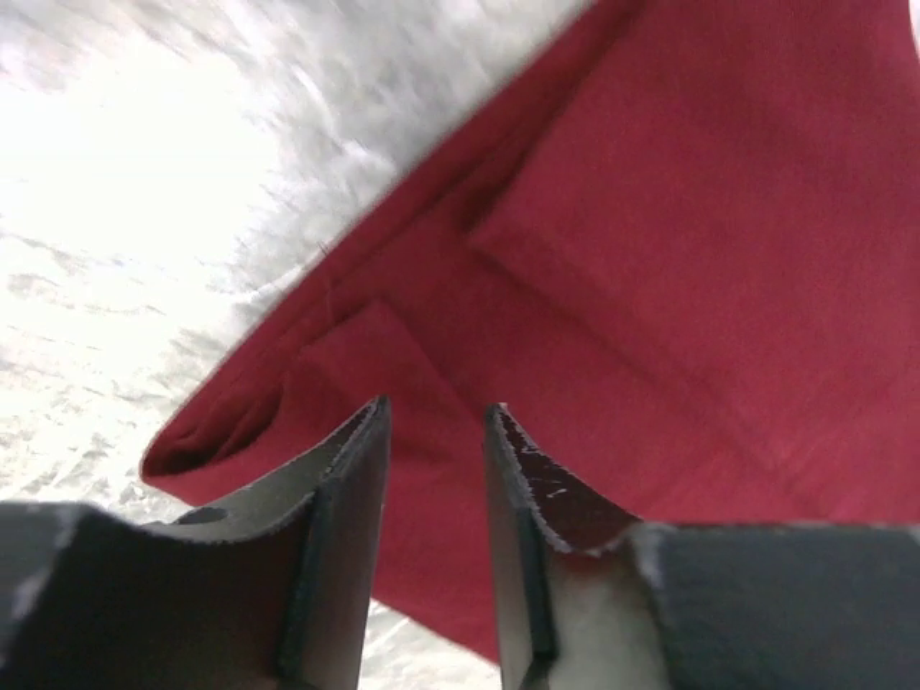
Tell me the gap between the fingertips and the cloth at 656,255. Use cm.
9.0 centimetres
